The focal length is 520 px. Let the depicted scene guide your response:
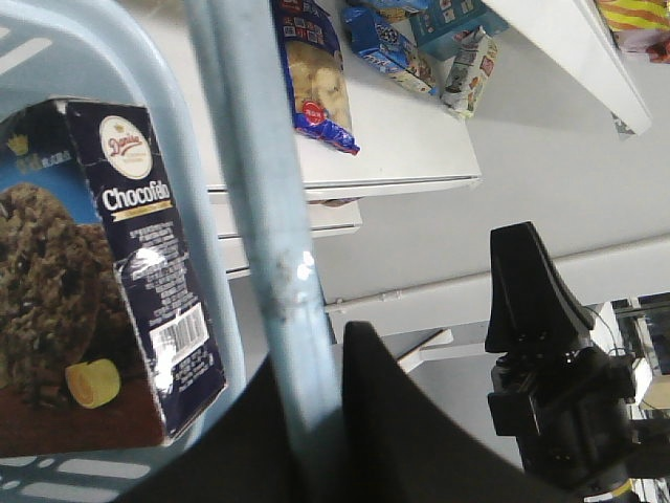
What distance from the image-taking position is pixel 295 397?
7.9cm

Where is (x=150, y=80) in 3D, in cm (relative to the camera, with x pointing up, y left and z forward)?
(5.7, 6.8, 20.3)

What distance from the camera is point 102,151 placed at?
0.166 m

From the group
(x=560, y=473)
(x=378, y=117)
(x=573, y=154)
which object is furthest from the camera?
(x=573, y=154)

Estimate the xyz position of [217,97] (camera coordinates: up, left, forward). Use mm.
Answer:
(18, 15, 74)

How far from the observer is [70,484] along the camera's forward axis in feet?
0.788

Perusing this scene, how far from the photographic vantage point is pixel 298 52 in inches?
23.83

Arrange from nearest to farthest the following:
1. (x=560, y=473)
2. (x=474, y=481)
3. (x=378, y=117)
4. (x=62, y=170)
(x=474, y=481) < (x=62, y=170) < (x=560, y=473) < (x=378, y=117)

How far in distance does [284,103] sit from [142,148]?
12.0 centimetres

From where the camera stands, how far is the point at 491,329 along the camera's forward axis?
1.015 feet

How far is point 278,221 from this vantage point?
0.249ft

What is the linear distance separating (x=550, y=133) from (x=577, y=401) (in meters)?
0.844

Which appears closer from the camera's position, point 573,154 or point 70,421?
point 70,421

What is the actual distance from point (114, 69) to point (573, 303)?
0.261 meters

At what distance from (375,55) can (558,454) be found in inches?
24.54

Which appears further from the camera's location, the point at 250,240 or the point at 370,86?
the point at 370,86

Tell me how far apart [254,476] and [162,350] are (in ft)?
0.400

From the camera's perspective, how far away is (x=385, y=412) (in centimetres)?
7.4

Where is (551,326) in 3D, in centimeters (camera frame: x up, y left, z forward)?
(-5.5, -12.6, 28.8)

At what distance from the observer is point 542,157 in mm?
1020

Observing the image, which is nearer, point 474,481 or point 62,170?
point 474,481

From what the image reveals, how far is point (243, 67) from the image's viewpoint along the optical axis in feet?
0.238

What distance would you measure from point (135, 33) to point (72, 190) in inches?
2.70
